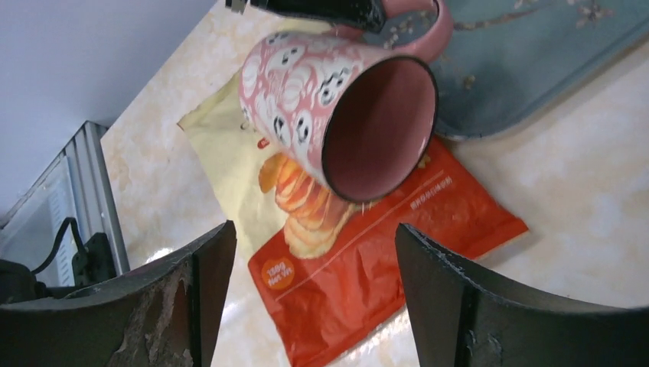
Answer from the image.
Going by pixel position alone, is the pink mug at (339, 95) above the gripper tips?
Yes.

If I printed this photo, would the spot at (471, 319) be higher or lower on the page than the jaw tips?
The spot at (471, 319) is lower in the photo.

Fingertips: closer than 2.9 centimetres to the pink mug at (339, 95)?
no

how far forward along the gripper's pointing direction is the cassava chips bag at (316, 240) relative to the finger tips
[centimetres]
Still 5.8 centimetres.

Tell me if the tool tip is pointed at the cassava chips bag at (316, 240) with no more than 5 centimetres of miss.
no

